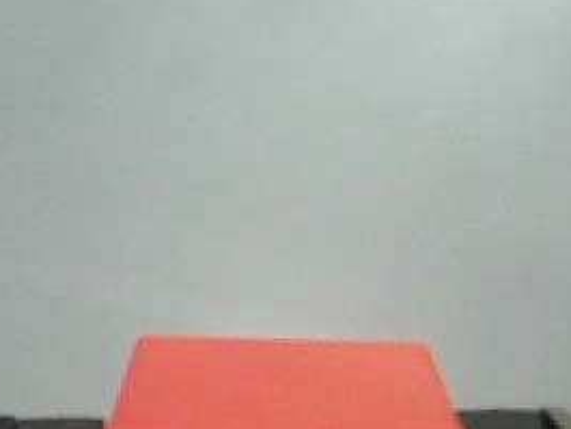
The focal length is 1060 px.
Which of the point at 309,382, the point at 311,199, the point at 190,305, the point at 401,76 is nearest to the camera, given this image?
the point at 309,382

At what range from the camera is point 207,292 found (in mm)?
1659

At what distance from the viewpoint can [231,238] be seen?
1.763 metres

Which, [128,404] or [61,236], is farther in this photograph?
[61,236]

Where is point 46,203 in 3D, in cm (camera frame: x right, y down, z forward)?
(-41.3, -1.9, 183.7)

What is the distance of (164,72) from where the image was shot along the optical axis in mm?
2174

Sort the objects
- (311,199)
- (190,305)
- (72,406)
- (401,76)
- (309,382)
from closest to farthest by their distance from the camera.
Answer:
1. (309,382)
2. (72,406)
3. (190,305)
4. (311,199)
5. (401,76)

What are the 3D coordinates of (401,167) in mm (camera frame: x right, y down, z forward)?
(209, -86, 1918)

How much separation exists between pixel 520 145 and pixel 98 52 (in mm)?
879

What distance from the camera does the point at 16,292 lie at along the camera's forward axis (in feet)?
5.423

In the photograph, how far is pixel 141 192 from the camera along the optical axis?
1859 millimetres

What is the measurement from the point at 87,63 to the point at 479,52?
812mm

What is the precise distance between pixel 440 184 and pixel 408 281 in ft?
0.883

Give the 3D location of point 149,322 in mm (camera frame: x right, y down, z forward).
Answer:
(-200, 159, 1570)

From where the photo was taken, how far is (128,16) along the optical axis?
233.0 cm

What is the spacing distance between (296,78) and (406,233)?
528mm

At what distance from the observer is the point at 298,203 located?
183.6 cm

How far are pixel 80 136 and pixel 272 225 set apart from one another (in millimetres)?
438

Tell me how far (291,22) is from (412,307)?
0.925m

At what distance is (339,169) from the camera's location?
191.3 cm

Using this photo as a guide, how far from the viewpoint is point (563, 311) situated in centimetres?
161.7

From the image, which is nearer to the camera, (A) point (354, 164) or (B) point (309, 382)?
(B) point (309, 382)

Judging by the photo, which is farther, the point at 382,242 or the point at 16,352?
the point at 382,242
